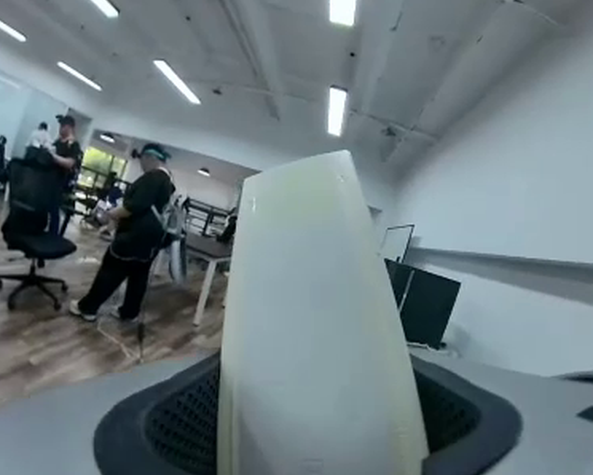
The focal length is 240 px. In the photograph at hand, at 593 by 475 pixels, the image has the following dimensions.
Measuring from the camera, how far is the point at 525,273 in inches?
43.98

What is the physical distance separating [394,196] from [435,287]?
3.44m

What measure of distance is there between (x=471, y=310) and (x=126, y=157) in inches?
290.82

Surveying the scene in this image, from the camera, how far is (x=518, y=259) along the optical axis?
3.567ft

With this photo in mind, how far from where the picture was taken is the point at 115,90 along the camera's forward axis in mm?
4865

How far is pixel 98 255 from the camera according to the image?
9.453 ft

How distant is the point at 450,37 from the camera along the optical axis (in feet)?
5.08

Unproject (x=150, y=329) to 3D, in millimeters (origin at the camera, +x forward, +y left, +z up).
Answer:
(1907, 1289, -809)

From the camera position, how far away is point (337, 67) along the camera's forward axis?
9.068ft

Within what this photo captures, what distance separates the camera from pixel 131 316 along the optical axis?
189.1 centimetres

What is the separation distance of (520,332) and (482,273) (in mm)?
625

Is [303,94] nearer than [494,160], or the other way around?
[494,160]

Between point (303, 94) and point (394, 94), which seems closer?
point (394, 94)

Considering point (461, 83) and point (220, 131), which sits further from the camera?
point (220, 131)

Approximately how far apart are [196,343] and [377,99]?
362.6cm

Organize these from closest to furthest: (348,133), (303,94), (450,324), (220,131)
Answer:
(450,324) < (303,94) < (348,133) < (220,131)

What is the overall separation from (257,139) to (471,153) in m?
3.99

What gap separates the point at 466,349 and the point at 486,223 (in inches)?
37.36

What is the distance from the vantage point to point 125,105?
5013 mm

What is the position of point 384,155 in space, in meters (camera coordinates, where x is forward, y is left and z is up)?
(4.393, -1.723, 1.614)

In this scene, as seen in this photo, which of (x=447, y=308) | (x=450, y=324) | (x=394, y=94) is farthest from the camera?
(x=394, y=94)

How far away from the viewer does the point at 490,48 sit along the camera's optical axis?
132.1cm

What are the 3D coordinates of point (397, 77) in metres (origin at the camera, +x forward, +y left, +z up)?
(2.404, -1.185, 1.915)
